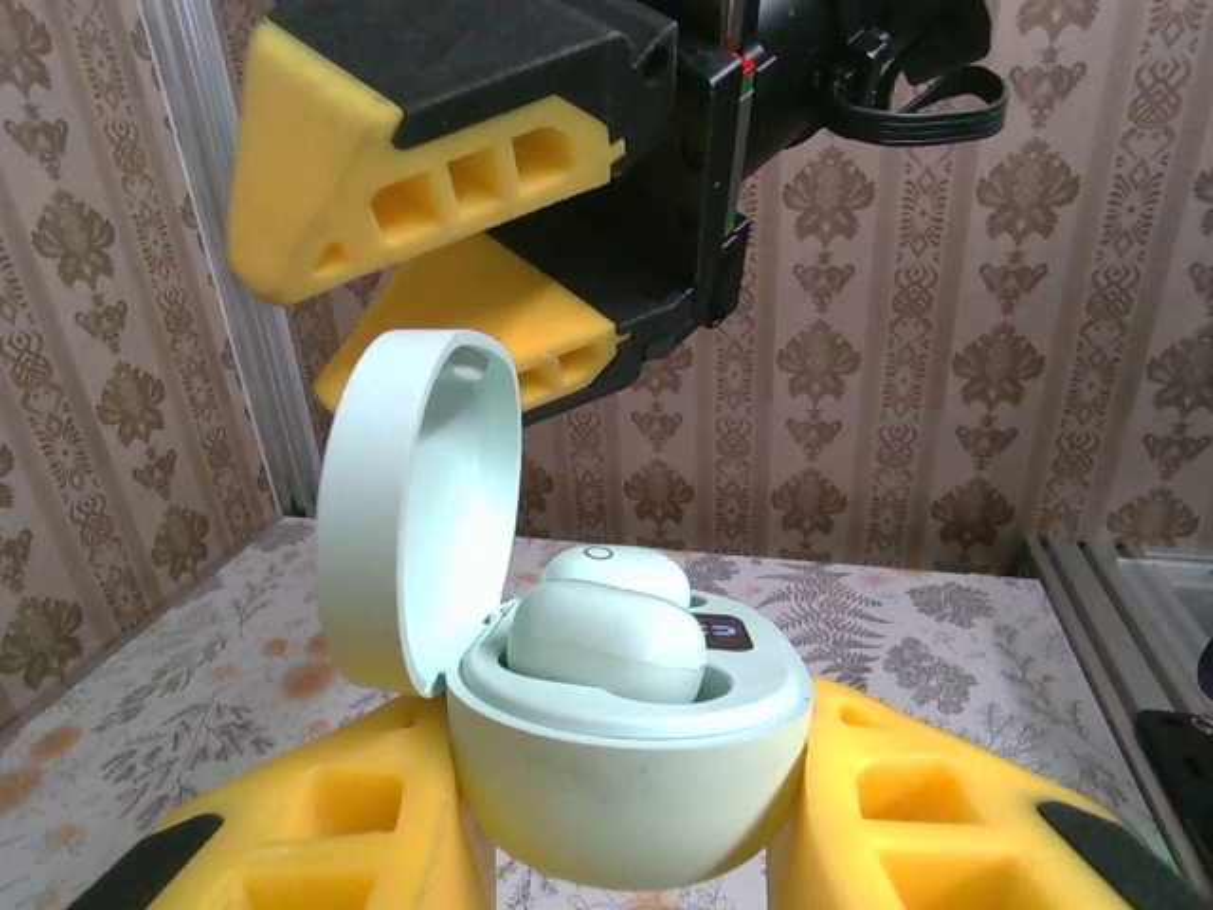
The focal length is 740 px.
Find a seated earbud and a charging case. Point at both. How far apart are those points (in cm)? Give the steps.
Seated earbud: pixel (626, 643), depth ≈ 7.1 cm
Charging case: pixel (599, 787), depth ≈ 6.2 cm
Gap across the image ≈ 1.0 cm
Depth gap = 7.1 − 6.2 = 0.9 cm
Distance = √(gap across the image² + depth gap²) = √(1.0² + 0.9²) = 1.3 cm
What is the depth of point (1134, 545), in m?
0.622
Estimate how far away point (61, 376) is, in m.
0.557
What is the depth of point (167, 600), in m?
0.660
